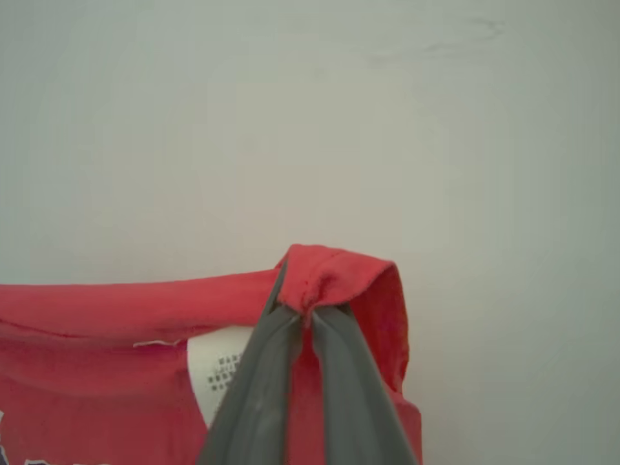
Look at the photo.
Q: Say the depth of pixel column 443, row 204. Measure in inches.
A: 10.1
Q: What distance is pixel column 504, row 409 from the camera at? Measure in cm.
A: 26.0
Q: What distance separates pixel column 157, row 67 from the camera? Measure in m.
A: 0.301
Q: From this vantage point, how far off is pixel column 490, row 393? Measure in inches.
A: 10.3
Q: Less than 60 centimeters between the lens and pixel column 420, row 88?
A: Yes.
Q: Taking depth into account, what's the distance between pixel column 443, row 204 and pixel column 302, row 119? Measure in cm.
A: 13.6
